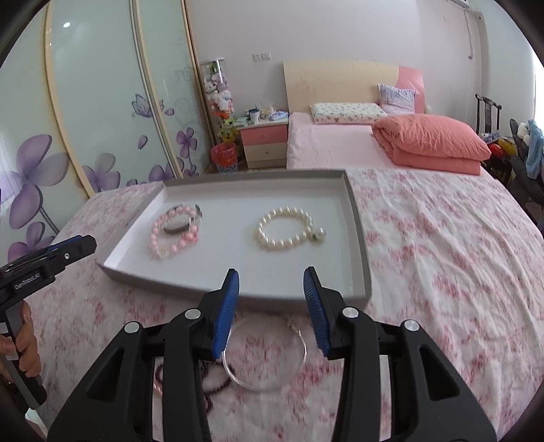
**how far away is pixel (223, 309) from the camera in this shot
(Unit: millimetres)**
83

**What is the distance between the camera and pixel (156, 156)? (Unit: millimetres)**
1314

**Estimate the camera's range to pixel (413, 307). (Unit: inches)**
6.0

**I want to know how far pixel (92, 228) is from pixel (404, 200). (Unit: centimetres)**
60.5

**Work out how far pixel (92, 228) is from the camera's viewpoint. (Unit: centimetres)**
34.0

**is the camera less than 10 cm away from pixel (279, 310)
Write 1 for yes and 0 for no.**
0

